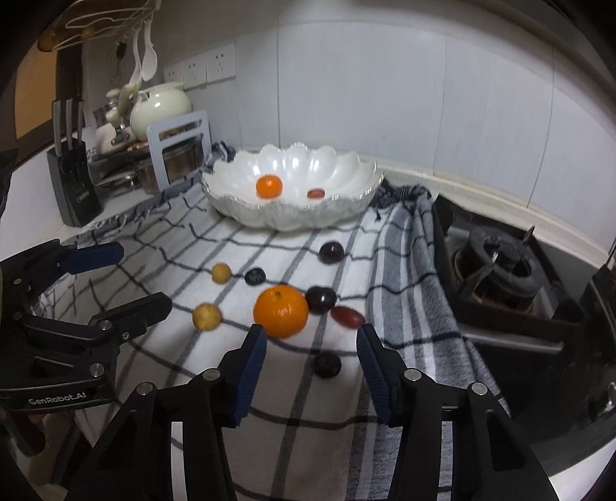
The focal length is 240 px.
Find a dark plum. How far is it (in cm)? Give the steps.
Location: (321, 298)
Endpoints: (321, 286), (321, 314)
Size in pixels = 314 - 286 = 28 px
Physical size: about 2.4 cm
Distance = focal length * physical size / size in pixels = 240 * 2.4 / 28 = 20.6 cm
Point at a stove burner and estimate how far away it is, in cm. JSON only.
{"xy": [497, 266], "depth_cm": 19.5}
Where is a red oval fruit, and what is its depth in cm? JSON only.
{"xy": [348, 316], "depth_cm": 20.1}
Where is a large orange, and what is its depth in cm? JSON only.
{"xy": [281, 311], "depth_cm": 18.2}
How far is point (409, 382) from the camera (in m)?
0.070
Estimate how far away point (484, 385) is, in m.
0.061
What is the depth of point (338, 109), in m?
0.399
